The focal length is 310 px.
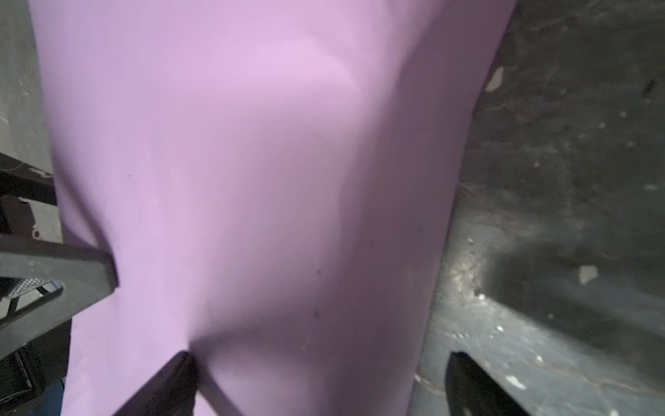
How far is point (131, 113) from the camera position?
7.0 cm

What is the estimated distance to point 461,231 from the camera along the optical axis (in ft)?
0.376

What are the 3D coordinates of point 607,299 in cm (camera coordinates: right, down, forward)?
(8.2, 2.5, 9.6)

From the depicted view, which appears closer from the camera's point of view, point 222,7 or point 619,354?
point 222,7

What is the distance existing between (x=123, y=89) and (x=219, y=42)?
28mm

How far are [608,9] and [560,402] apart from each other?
115mm

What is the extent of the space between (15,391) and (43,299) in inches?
14.41

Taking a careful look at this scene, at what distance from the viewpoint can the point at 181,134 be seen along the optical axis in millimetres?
75

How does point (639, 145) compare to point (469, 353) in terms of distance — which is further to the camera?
point (469, 353)

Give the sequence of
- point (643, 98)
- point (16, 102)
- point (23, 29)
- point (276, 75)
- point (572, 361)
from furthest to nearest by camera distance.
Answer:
point (16, 102) → point (23, 29) → point (572, 361) → point (643, 98) → point (276, 75)

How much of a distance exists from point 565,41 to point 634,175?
0.126 feet

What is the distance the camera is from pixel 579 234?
95 millimetres

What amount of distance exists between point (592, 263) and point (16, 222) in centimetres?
23.6

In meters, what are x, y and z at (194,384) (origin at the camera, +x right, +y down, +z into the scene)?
(-0.041, 0.048, 0.093)

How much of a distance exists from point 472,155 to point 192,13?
91 millimetres

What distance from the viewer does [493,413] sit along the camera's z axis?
7.4 cm

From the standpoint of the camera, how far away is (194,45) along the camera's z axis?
0.064 meters

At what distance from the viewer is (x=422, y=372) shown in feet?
0.464

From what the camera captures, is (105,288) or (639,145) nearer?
(639,145)

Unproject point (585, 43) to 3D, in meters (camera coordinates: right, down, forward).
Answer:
(0.068, -0.042, 0.082)

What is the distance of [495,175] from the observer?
10.3 cm

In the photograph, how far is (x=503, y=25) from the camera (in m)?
0.090

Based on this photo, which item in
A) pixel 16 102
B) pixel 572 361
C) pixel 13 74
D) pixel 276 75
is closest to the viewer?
pixel 276 75
